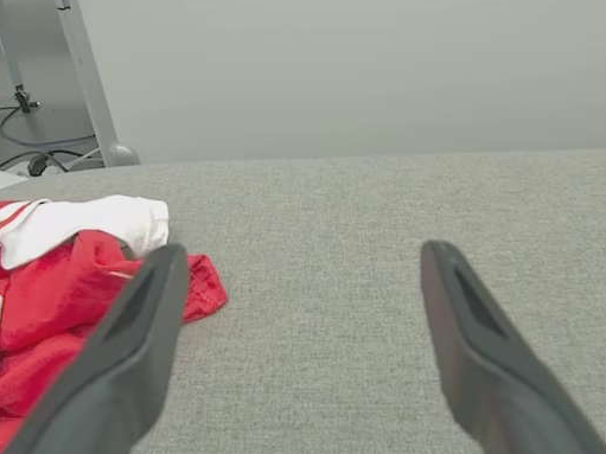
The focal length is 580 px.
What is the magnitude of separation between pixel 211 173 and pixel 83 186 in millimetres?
99

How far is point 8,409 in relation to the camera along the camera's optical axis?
247 mm

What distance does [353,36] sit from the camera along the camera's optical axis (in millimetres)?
598

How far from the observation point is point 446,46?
23.33 inches

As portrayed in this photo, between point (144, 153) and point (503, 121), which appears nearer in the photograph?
point (503, 121)

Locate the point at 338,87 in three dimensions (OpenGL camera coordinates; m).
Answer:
(0.038, 0.154, -0.633)

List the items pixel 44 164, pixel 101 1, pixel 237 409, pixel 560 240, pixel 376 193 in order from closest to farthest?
1. pixel 237 409
2. pixel 560 240
3. pixel 376 193
4. pixel 101 1
5. pixel 44 164

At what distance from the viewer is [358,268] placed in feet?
1.072

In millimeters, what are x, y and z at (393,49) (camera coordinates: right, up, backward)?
(93, 185, -601)

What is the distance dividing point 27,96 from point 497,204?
1.289 metres

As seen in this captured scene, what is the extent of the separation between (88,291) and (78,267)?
12mm

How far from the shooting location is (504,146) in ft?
2.133

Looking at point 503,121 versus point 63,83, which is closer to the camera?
point 503,121

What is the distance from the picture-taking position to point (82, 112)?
131.0 centimetres

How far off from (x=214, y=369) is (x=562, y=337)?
16.6cm

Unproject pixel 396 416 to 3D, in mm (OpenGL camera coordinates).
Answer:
(40, -81, -250)

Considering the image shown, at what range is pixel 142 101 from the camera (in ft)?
2.203

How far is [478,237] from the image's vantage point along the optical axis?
0.342 meters

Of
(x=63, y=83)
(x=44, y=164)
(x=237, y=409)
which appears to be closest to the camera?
(x=237, y=409)

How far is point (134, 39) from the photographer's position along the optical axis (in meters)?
0.627

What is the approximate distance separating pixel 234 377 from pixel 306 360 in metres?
0.035

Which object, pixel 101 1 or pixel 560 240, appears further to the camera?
pixel 101 1

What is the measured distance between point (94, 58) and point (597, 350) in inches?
23.04
